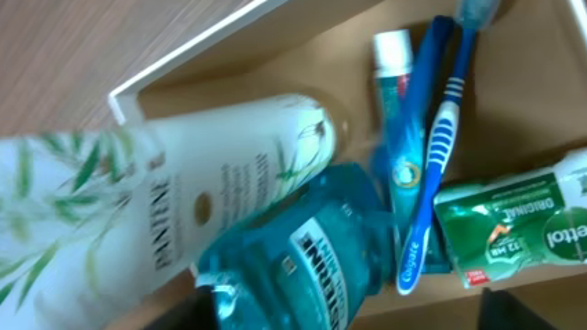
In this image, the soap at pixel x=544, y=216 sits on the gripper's right.
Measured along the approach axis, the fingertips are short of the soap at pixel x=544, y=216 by 10.6 cm.
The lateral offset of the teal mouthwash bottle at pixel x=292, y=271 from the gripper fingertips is 2.7 cm to the left.
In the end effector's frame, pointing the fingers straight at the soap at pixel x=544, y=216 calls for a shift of 8.6 cm to the right and 4.7 cm down.
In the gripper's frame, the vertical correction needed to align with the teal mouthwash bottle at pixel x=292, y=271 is 4.8 cm down.
